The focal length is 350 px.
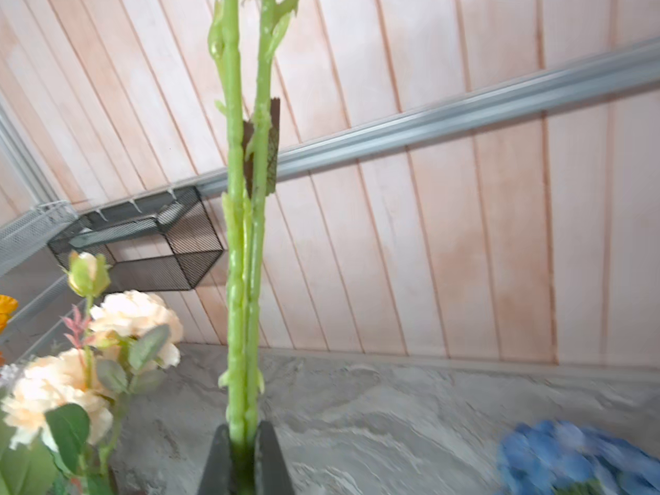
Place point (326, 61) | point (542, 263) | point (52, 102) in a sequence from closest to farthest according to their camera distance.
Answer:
point (326, 61)
point (542, 263)
point (52, 102)

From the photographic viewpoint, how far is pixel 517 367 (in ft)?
2.031

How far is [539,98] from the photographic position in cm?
41.1

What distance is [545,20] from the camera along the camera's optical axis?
1.360 feet

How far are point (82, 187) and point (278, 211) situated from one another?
1.568ft

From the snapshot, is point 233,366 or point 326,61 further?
point 326,61

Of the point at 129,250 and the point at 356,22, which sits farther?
the point at 129,250

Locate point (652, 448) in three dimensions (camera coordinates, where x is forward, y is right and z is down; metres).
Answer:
(0.494, 0.338, 0.206)

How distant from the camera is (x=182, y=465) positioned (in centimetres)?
57.1

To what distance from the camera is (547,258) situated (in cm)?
54.8

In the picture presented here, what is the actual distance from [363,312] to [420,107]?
0.340 m

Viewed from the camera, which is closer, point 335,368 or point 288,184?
point 288,184

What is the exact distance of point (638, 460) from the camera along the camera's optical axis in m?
0.377

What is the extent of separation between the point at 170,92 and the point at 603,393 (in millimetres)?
729

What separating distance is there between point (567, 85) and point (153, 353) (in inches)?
17.58

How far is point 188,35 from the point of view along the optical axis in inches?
19.22

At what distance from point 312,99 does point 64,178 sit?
0.609 metres

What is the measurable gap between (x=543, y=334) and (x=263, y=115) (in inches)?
24.85

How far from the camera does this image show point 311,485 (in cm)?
51.2

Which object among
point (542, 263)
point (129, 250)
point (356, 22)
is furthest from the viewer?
point (129, 250)

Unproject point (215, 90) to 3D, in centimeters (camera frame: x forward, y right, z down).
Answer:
(52.4, -18.2, -23.3)

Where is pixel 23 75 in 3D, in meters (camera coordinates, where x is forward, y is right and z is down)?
(0.570, -0.609, -0.328)

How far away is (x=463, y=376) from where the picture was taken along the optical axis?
0.610m
